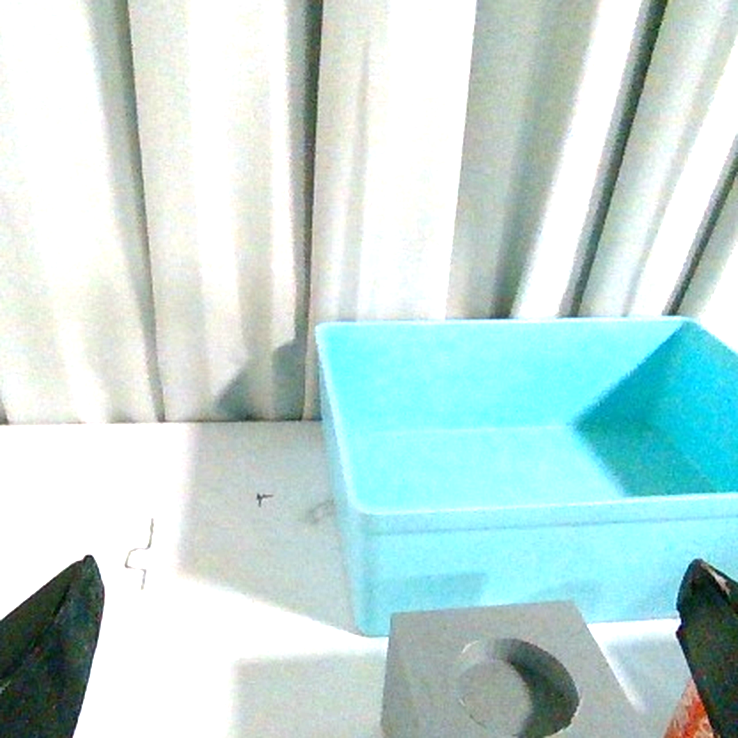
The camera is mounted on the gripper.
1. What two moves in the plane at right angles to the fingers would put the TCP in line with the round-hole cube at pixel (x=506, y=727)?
Move the gripper 7.2 centimetres right and 18.7 centimetres down.
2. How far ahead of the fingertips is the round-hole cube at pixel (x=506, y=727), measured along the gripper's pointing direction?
Something like 11.1 centimetres.
